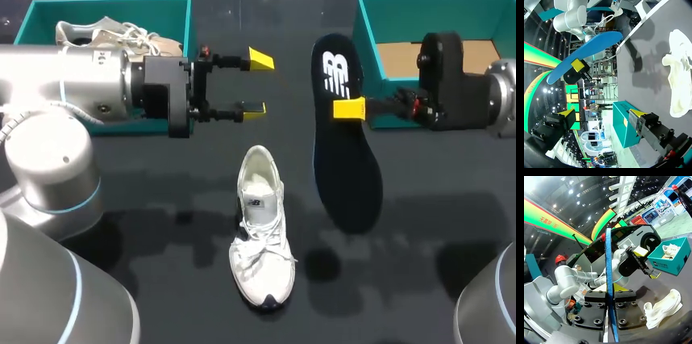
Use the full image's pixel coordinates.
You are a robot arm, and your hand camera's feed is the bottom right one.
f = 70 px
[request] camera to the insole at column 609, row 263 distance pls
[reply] Around 3.7 in
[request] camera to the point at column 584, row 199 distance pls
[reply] Around 153.9 in
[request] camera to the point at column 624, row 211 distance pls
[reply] Around 249.0 in
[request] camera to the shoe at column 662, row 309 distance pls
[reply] Around 8.8 in
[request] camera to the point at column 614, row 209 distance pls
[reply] Around 244.2 in
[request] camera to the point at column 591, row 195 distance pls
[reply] Around 152.9 in
